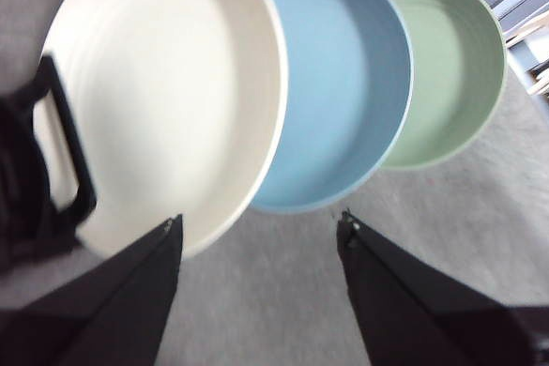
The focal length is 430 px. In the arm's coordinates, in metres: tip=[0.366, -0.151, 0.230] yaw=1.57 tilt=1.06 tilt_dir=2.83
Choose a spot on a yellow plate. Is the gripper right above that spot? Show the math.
Yellow plate: pixel (164, 83)
Going straight down, the gripper lands at: (101, 362)
Offset right in the image ≈ -0.012 m (as if seen from straight overhead; perspective puts the point's pixel right of the landing spot)
Offset up in the image ≈ 0.158 m
Image right, in the arm's axes = (cos(yaw), sin(yaw)) = (cos(1.57), sin(1.57)) = (0.001, 1.000)
Image up, in the arm's axes = (-sin(yaw), cos(yaw)) = (-1.000, 0.001)
Move = offset right × image right + offset up × image up = -0.012 × (0.001, 1.000) + 0.158 × (-1.000, 0.001) = (-0.158, -0.012) m
Goal = tip + move = (0.366, -0.151) + (-0.158, -0.012) = (0.208, -0.163) m
Distance to move = √((-0.158)² + (-0.012)²) = 0.158 m
Lined up (within 0.02 m)? 0.158 ≥ 0.02, so no
